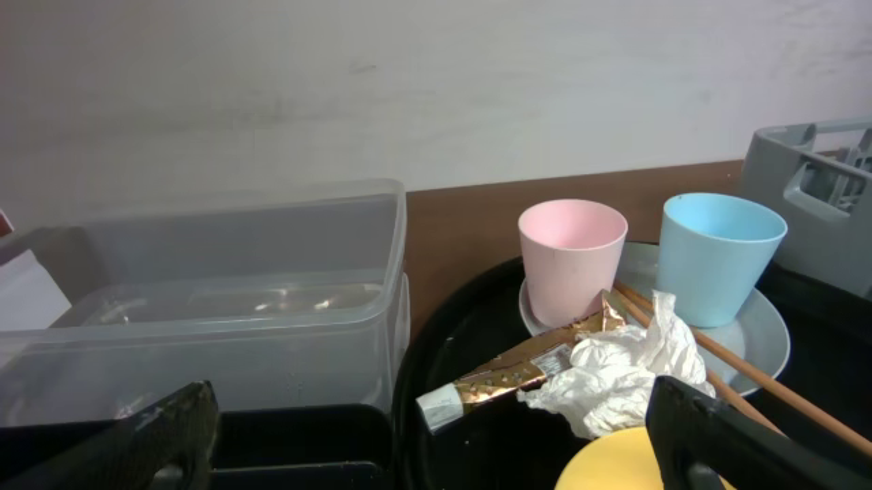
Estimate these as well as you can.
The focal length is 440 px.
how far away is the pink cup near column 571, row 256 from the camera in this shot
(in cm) 30.1 cm
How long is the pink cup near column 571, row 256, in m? 0.096 m
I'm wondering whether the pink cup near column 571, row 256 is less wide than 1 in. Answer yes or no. No
